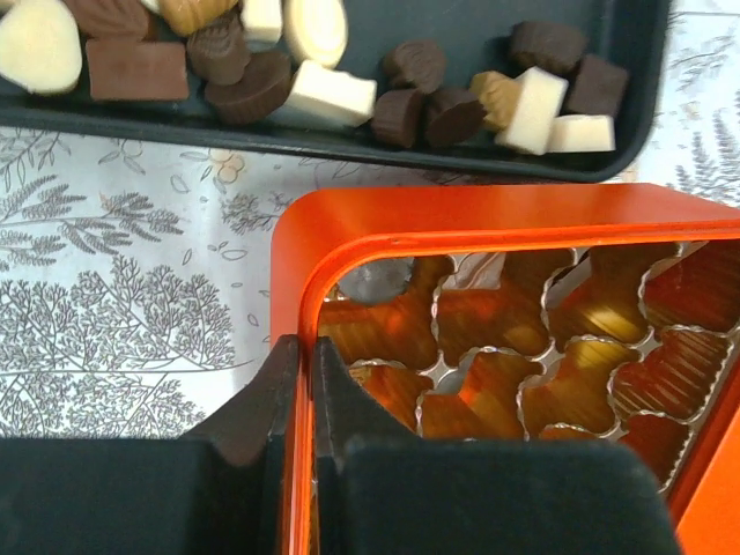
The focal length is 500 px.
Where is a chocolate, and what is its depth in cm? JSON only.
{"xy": [137, 69], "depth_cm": 18.9}
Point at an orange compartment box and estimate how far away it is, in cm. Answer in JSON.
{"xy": [623, 341], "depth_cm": 21.2}
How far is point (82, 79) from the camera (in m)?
0.196
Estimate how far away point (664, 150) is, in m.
0.276
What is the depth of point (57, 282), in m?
0.209
